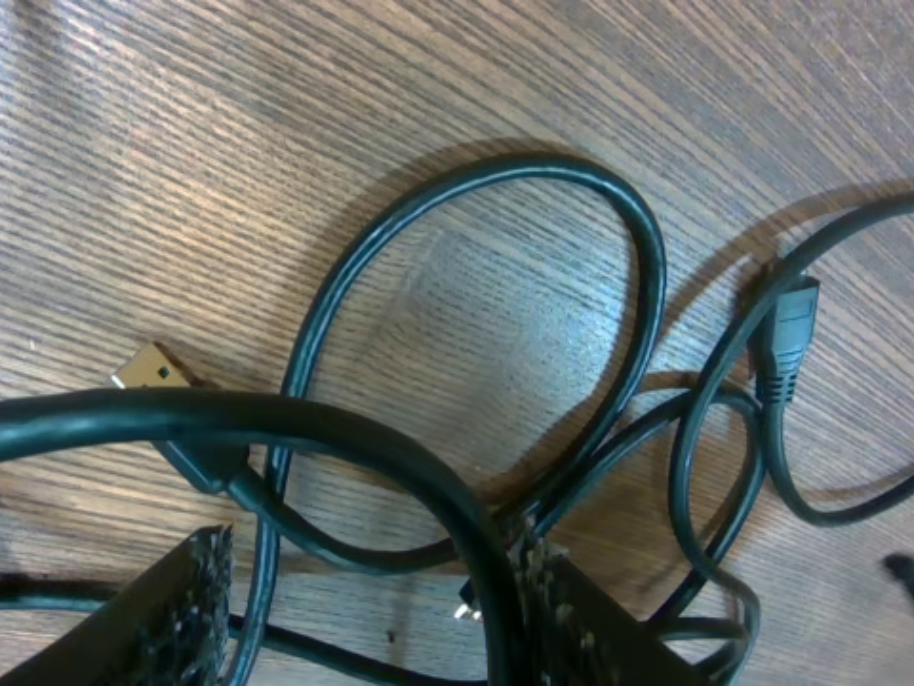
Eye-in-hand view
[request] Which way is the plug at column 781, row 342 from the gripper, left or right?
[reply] right
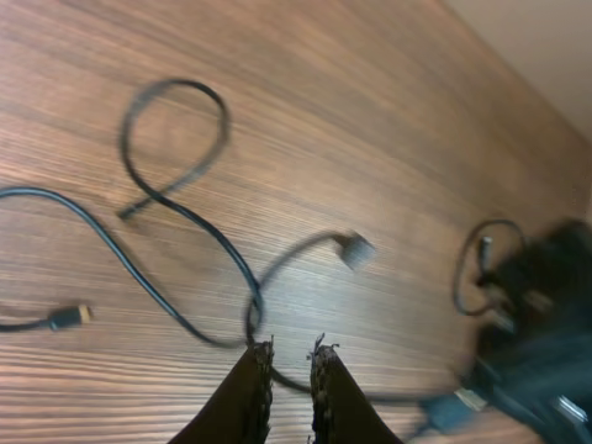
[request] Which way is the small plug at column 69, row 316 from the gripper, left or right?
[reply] left
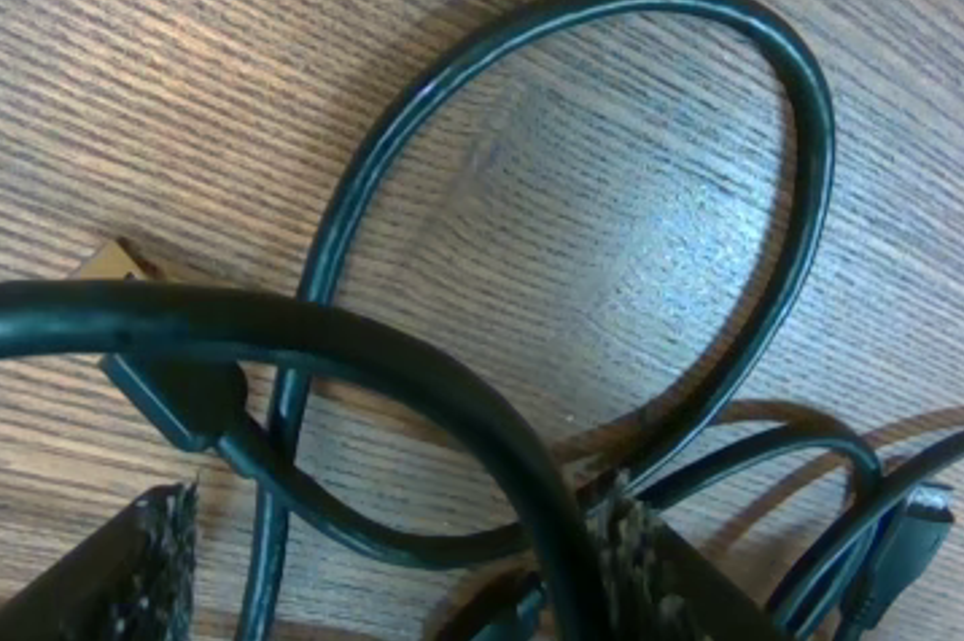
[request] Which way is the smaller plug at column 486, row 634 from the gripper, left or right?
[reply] right
